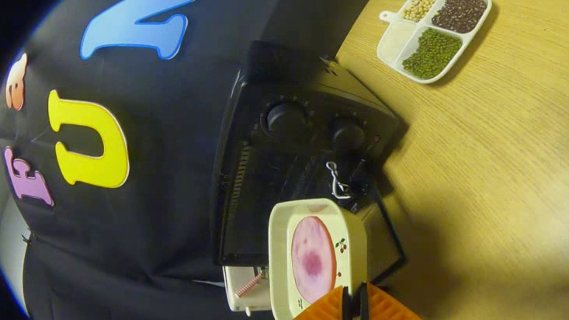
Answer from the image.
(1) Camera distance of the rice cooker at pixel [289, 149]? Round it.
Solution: I don't see any rice cooker in this image.
(2) How far away does the wooden table at pixel [550, 157] sit from the point where this was shot? A rough figure will do.
Solution: The wooden table at pixel [550, 157] sits about 99 millimetres away.
